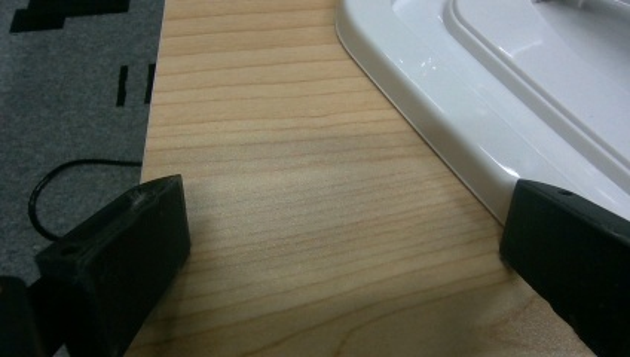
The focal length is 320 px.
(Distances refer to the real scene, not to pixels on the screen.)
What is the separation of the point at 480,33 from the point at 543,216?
0.084 m

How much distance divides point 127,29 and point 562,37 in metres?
1.102

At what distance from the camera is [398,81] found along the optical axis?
112 millimetres

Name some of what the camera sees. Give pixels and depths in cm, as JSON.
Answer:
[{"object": "white lid", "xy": [476, 112], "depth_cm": 10.5}]

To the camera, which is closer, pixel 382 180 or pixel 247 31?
pixel 382 180

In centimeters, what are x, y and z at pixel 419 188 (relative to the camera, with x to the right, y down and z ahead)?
(3.5, 0.3, 10.7)

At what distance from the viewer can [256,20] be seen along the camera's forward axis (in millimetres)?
139

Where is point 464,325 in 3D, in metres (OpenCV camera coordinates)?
(0.042, 0.041, 0.090)

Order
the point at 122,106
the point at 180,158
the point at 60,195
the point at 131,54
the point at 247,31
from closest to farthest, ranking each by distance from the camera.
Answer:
the point at 180,158, the point at 247,31, the point at 60,195, the point at 122,106, the point at 131,54

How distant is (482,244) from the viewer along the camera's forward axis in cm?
9.9

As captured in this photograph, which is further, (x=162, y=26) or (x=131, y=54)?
(x=131, y=54)

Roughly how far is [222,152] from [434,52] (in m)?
0.084

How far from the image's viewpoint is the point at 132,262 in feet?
0.208

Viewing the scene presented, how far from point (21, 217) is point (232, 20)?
826 mm

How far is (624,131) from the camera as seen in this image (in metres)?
0.110

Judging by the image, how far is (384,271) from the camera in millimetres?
96

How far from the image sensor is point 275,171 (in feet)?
0.360

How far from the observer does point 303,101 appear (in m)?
0.121
